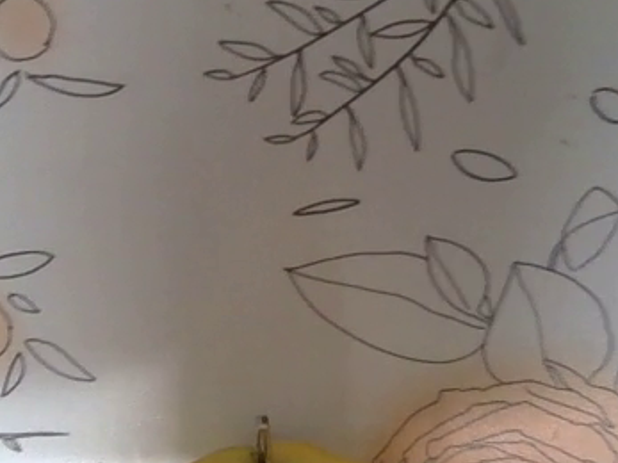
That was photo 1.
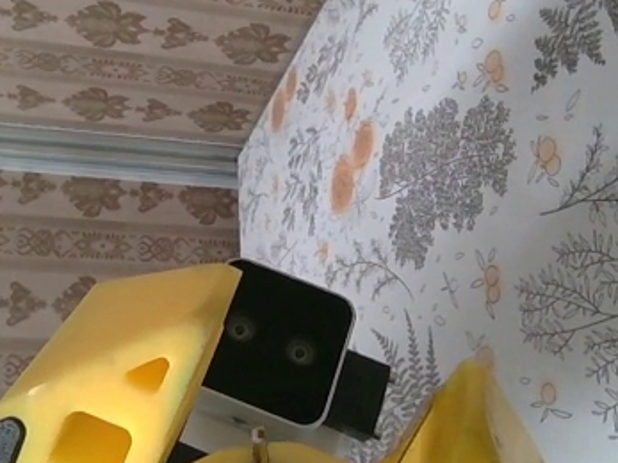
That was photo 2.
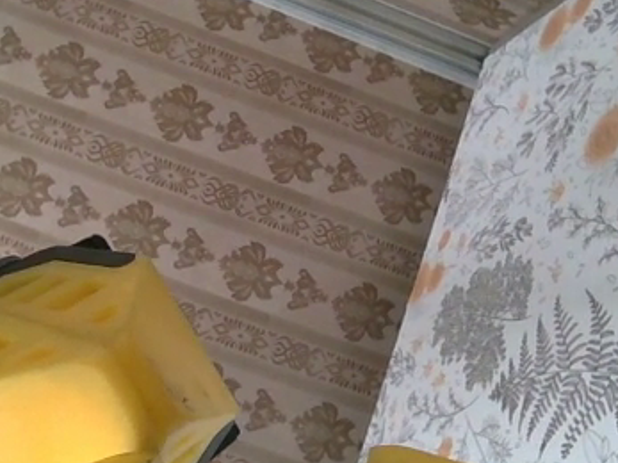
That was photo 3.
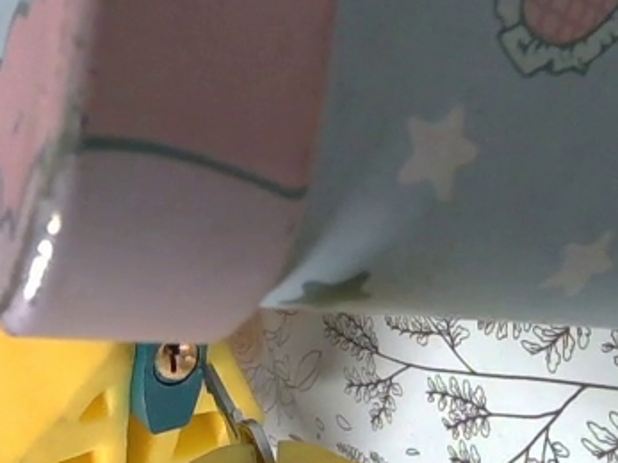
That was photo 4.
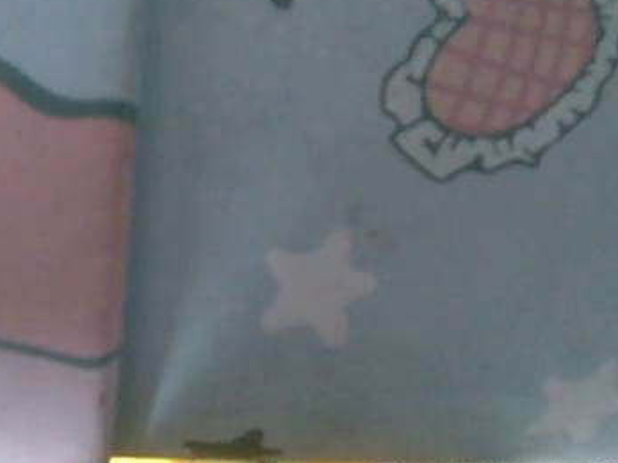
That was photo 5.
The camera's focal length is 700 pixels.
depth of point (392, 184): 0.05 m
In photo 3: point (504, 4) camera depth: 0.73 m
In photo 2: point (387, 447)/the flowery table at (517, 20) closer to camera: the flowery table at (517, 20)
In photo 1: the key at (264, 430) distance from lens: 0.09 m
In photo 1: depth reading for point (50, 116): 0.08 m
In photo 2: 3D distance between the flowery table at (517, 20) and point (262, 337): 0.19 m
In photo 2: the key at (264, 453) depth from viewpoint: 0.09 m
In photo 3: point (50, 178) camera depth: 0.75 m
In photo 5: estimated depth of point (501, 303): 0.06 m
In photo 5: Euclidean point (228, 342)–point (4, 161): 0.02 m
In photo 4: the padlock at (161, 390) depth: 0.11 m
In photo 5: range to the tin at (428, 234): 0.05 m
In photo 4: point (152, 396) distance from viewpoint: 0.11 m
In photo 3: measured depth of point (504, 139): 0.63 m
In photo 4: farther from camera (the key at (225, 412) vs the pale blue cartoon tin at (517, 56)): the key
